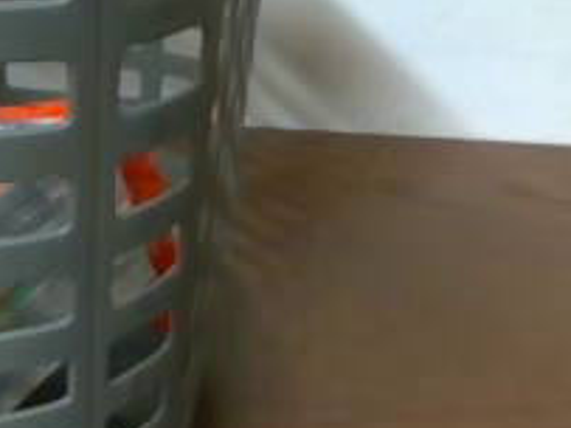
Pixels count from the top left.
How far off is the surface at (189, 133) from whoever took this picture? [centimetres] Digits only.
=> 19.5
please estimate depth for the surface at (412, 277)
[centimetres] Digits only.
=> 46.9
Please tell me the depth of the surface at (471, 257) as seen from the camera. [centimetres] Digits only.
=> 49.0
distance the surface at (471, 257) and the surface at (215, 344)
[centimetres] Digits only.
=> 15.8
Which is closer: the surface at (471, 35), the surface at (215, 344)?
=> surface at (215, 344)
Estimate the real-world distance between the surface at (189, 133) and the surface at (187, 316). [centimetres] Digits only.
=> 5.4
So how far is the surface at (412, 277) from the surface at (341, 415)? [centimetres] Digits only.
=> 11.7
